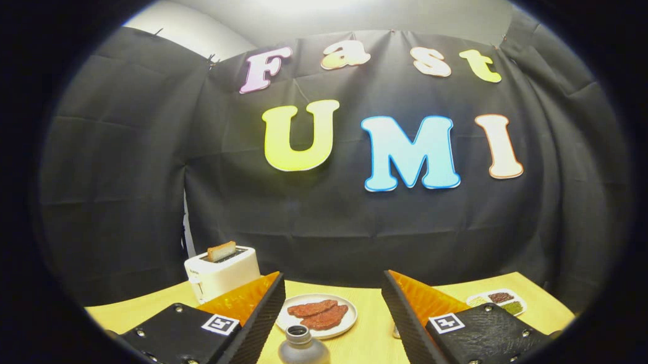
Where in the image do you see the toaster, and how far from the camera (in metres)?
(222, 272), 0.383 metres

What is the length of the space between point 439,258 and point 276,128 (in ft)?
2.727

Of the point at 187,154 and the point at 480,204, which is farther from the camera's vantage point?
the point at 187,154

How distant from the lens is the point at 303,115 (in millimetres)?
766

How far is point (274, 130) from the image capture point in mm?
787

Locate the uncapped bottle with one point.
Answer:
(303, 358)

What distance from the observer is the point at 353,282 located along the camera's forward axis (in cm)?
62.8

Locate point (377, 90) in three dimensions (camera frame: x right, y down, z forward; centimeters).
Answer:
(20.1, -41.2, 69.5)

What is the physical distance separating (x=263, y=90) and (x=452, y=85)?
848mm

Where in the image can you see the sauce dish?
[497,301]

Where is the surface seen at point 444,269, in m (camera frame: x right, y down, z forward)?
(0.413, 0.337, 0.543)

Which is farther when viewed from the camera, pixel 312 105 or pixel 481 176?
pixel 312 105

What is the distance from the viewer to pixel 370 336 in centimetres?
27.3

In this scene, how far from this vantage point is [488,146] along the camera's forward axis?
21.51 inches

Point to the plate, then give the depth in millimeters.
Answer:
[345, 327], 296 millimeters

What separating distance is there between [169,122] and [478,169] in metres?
1.461

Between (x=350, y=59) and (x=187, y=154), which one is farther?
(x=187, y=154)

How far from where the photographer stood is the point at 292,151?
2.448ft

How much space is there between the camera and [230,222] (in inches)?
31.89

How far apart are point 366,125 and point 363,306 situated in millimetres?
646

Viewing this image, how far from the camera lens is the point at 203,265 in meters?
0.378
